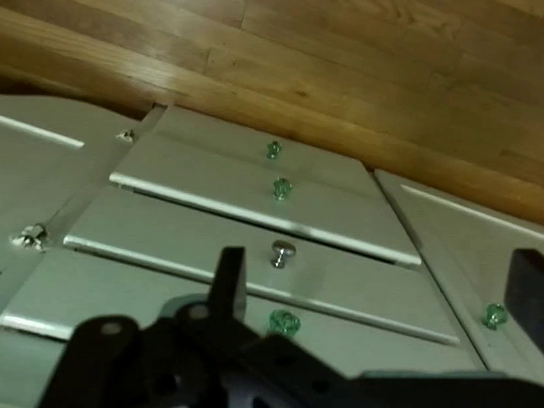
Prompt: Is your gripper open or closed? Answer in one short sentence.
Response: My gripper is open.

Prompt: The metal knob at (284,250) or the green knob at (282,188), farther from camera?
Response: The green knob

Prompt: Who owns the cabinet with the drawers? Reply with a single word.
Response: Unknown

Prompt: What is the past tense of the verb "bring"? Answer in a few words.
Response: It is "brought".

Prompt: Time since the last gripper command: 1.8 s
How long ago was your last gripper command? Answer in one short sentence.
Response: My last gripper command was 1.8 s ago.

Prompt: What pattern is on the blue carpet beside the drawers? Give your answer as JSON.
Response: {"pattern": null, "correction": "The floor beside the drawers is brown wood, not blue carpet."}

